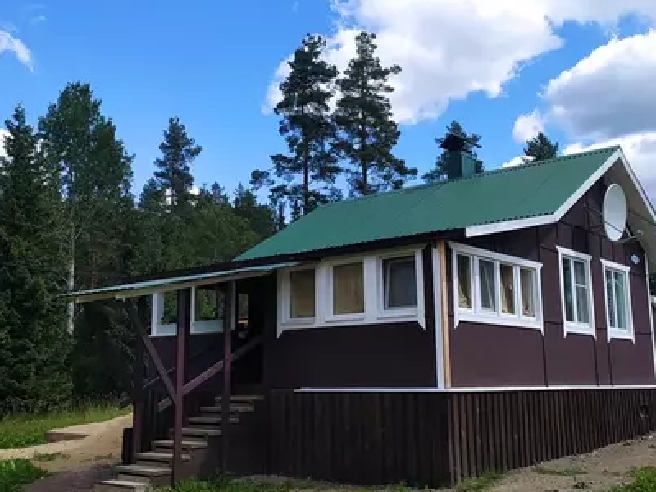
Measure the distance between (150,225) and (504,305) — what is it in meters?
28.9

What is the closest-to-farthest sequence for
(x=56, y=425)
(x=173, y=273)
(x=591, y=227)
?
(x=173, y=273)
(x=591, y=227)
(x=56, y=425)

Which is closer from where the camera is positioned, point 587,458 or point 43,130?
point 587,458

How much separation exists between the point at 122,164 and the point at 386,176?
1424 cm

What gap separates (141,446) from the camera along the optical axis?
40.3 ft

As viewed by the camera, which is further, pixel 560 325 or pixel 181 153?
pixel 181 153

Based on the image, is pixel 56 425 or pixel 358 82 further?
pixel 358 82

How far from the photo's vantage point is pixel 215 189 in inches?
2546

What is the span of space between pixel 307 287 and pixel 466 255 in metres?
2.63

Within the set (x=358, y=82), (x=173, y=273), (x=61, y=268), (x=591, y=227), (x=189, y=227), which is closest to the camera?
(x=173, y=273)

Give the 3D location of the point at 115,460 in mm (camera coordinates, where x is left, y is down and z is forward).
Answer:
(4023, 4050, 15128)

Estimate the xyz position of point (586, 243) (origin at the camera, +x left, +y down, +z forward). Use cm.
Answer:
(-491, -5, 1532)

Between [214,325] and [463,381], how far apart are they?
4884 millimetres

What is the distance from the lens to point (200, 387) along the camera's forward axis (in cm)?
1324

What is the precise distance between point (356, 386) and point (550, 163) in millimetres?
6532

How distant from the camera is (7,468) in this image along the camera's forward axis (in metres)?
13.6

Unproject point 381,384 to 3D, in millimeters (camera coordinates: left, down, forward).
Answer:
(-750, 1955, 11338)

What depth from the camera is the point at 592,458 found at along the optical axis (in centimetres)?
1285

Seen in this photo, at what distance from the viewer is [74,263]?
38.0 metres

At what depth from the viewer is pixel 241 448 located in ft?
38.7

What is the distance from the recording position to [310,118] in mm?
40258

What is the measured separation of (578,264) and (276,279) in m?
5.93

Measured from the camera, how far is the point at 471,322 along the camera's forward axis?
11.5m
